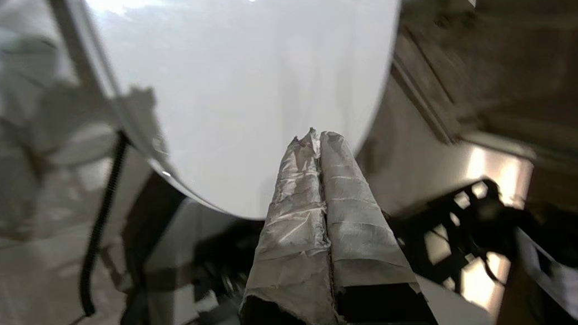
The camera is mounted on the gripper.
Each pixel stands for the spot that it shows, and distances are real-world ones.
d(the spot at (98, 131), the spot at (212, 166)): 475 millimetres
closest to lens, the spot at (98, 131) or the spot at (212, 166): The spot at (212, 166)
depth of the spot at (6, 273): 754 millimetres
